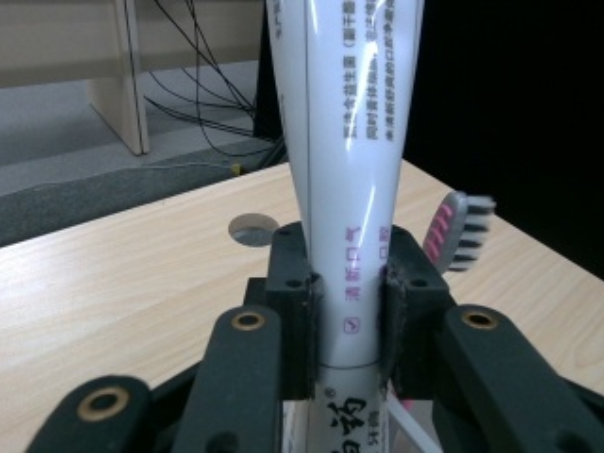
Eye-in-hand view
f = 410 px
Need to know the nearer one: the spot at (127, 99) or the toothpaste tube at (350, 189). the toothpaste tube at (350, 189)
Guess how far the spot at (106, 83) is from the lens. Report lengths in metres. 1.59 m
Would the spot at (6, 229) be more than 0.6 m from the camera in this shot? yep
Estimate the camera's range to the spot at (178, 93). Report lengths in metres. 2.01 m
